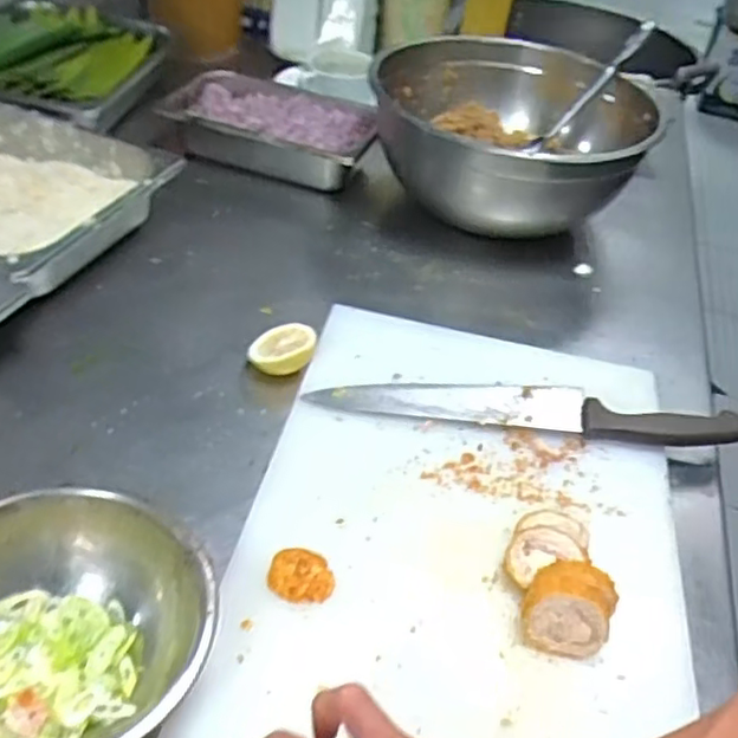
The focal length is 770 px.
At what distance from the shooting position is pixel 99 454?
58.8cm

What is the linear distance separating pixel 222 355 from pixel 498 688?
0.374 metres

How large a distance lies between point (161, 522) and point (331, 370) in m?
0.238

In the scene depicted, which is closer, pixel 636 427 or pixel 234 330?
pixel 636 427

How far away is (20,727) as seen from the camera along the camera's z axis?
41.7 centimetres

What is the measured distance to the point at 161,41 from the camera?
1178 millimetres

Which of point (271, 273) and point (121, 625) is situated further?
point (271, 273)

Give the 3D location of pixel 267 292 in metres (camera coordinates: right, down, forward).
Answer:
(-0.102, -0.077, 0.780)

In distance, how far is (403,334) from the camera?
72.2cm

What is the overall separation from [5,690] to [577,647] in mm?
343

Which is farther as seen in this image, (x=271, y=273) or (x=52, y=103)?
(x=52, y=103)

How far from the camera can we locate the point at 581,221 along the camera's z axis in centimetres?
87.4

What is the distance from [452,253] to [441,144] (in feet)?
0.476

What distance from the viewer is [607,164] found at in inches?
30.40

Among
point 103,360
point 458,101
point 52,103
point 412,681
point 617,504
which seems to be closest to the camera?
point 412,681

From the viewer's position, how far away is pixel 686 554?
58.5 cm

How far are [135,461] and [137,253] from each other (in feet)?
0.993

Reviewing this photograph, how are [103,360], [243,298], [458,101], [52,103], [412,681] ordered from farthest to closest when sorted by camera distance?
1. [458,101]
2. [52,103]
3. [243,298]
4. [103,360]
5. [412,681]

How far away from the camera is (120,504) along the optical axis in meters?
0.476

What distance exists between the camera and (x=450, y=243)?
2.918 ft

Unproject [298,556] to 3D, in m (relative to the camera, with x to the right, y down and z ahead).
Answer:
(-0.047, 0.126, 0.518)

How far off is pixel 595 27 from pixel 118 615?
6.526 ft

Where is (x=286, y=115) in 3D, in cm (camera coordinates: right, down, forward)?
(-10.8, -33.5, 101.7)
